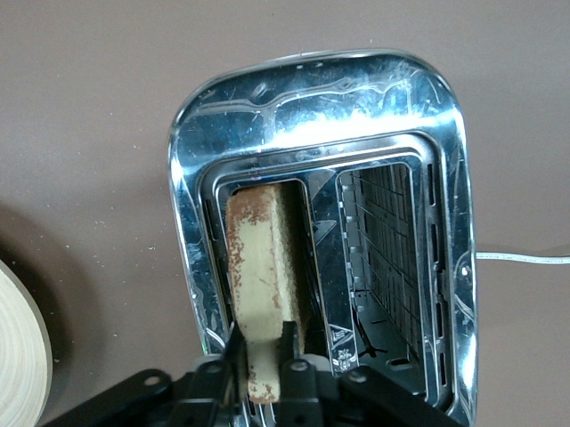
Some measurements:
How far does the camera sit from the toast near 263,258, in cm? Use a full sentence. The depth of the toast near 263,258 is 15.1 centimetres.
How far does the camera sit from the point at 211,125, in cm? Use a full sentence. The depth of the point at 211,125 is 15.8 centimetres.
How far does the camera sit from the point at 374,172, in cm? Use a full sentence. The depth of the point at 374,172 is 25.1 centimetres.
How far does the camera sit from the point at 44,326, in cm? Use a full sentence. The depth of the point at 44,326 is 32.8 centimetres.
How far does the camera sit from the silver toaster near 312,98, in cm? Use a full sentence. The depth of the silver toaster near 312,98 is 15.5 centimetres.
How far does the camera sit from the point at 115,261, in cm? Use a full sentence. The depth of the point at 115,261 is 35.7 centimetres.
